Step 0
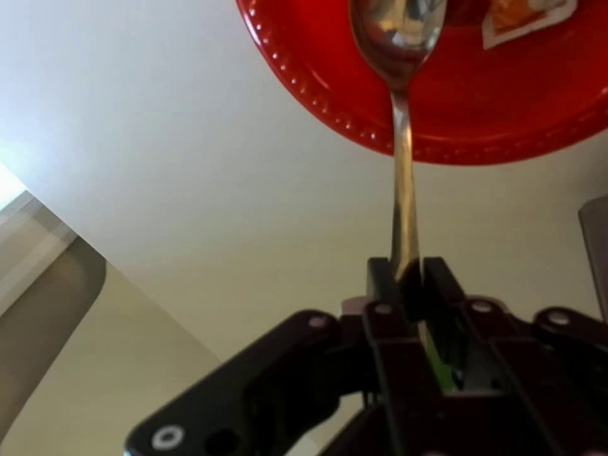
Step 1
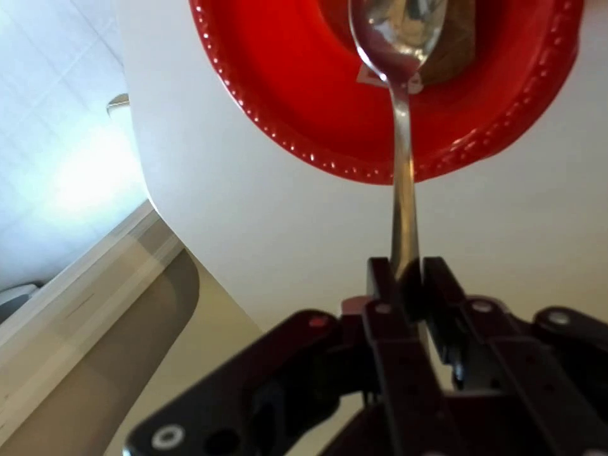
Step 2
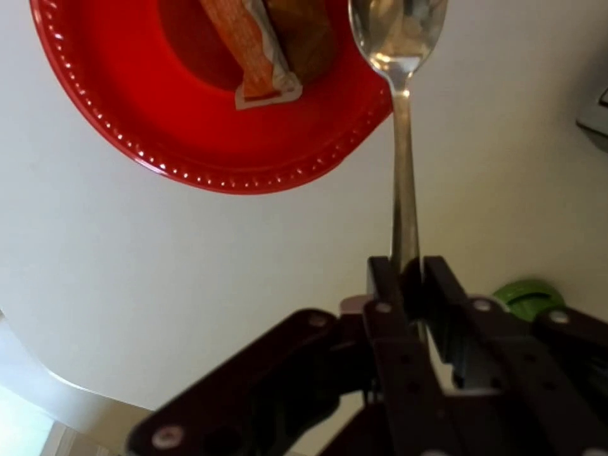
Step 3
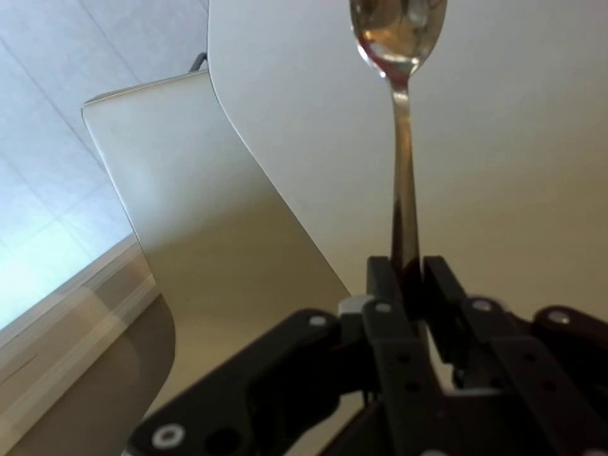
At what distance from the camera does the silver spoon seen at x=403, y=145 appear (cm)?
16.4 cm.

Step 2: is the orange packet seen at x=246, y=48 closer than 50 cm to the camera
Yes.

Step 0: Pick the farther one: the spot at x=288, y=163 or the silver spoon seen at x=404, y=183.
The spot at x=288, y=163.

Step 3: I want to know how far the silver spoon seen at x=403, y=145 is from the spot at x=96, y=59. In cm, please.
109.5 cm.

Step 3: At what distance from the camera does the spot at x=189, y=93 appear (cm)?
53.0 cm.

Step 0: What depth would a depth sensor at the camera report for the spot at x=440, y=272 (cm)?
15.1 cm.

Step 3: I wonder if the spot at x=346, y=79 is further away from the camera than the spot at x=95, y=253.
No.

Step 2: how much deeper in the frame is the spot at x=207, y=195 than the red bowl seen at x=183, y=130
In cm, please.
4.6 cm.

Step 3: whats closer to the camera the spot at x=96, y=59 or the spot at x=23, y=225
The spot at x=96, y=59.

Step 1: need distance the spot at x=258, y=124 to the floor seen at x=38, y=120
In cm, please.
159.8 cm.

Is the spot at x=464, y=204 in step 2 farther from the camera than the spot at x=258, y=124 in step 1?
Yes.

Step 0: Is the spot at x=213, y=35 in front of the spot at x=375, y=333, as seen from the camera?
No.

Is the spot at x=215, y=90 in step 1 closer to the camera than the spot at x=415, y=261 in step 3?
No.

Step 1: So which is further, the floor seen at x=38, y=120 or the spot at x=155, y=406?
The floor seen at x=38, y=120.

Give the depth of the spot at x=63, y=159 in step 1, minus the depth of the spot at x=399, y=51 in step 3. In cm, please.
146.1 cm.

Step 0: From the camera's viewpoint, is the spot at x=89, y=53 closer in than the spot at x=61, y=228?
Yes.

